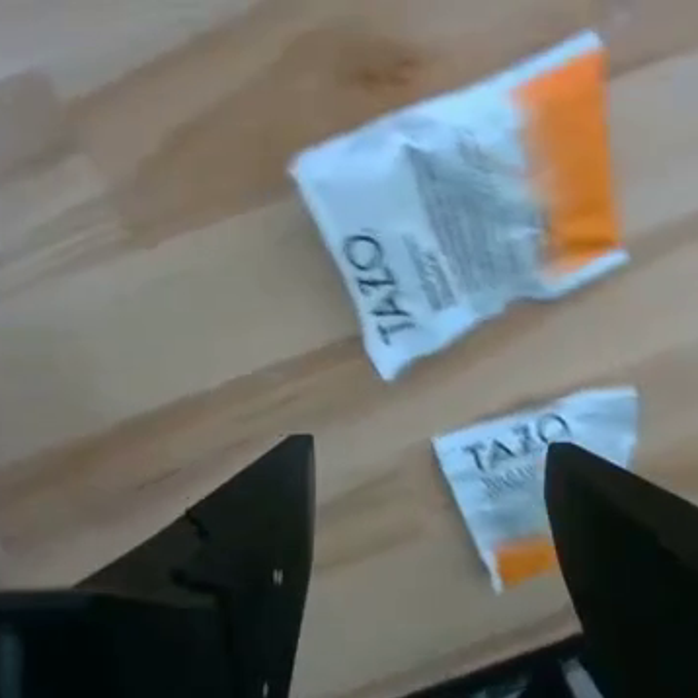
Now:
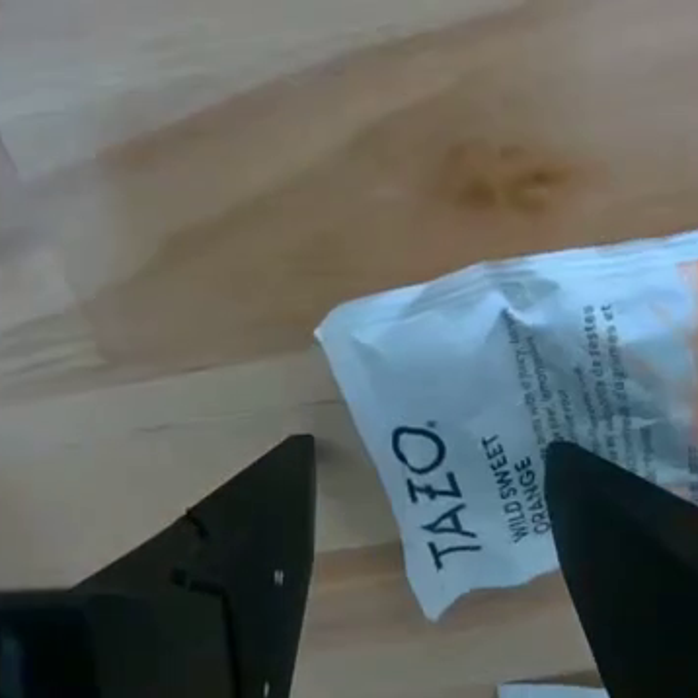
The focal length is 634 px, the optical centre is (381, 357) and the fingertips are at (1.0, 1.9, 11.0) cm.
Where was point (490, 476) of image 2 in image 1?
[411, 265]
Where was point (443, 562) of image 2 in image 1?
[389, 339]
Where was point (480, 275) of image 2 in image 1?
[386, 122]
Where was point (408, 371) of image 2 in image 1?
[351, 195]
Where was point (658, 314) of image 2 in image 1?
[495, 126]
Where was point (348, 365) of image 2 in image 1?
[313, 195]
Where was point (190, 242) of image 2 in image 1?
[187, 132]
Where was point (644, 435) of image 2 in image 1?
[501, 212]
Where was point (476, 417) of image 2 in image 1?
[396, 221]
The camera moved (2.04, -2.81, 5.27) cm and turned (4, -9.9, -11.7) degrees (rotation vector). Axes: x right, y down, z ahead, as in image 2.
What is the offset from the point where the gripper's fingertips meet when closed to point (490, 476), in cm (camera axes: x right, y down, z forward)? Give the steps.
Same point in image 1: (411, 265)
Lens distortion: small
Corrected for the turn = (411, 265) rotated by (-4, 9.9, 11.7) degrees = (536, 327)
Disparity in y = 327 - 476 = -149 px
Pixels from centre = 327 - 357 = -30 px
Depth = (focal length * move down - pixels from centre * move ahead) / disparity = (634 * (-2.81) - (-30) * 5.27) / (-149) = (-1781.54 - (-158.1)) / (-149) = -1623.44 / (-149) = 10.9 cm
Right of the camera = (x - centre x) * depth / focal length = (490 - 381) * 10.9 / 634 = 1.9 cm
Down from the camera = (y - centre y) * depth / focal length = (476 - 357) * 10.9 / 634 = 2.0 cm
From the fingertips = (right, down, depth) - fingertips = (1.9, 2.0, 10.9) - (1.0, 1.9, 11.0) = (0.9, 0.1, -0.1) cm
Between the fingers? yes
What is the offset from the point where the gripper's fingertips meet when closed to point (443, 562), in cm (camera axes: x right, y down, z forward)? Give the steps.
Same point in image 1: (389, 339)
Lens distortion: small
Corrected for the turn = (389, 339) rotated by (-4, 9.9, 11.7) degrees = (498, 397)
Disparity in y = 397 - 562 = -165 px
Pixels from centre = 397 - 357 = 40 px
Depth = (focal length * move down - pixels from centre * move ahead) / disparity = (634 * (-2.81) - 40 * 5.27) / (-165) = (-1781.54 - 210.8) / (-165) = -1992.34 / (-165) = 12.1 cm
Right of the camera = (x - centre x) * depth / focal length = (443 - 381) * 12.1 / 634 = 1.2 cm
Down from the camera = (y - centre y) * depth / focal length = (562 - 357) * 12.1 / 634 = 3.9 cm
From the fingertips = (right, down, depth) - fingertips = (1.2, 3.9, 12.1) - (1.0, 1.9, 11.0) = (0.2, 2.0, 1.1) cm
Between the fingers? no
